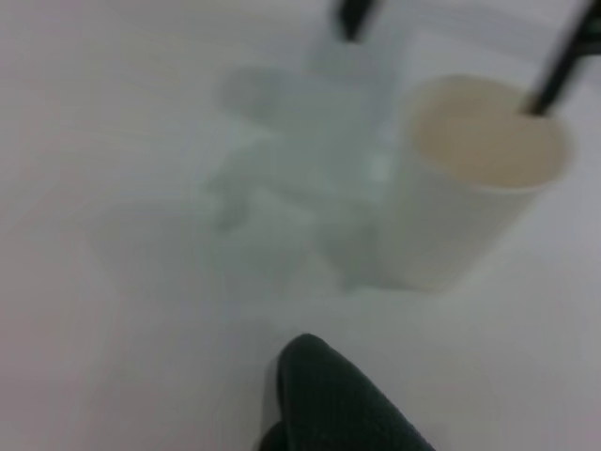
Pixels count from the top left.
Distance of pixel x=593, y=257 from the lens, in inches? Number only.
12

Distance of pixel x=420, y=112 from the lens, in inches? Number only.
10

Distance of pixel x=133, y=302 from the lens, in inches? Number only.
10

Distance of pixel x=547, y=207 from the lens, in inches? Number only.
13

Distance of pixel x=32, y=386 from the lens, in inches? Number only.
9

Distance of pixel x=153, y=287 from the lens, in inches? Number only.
10

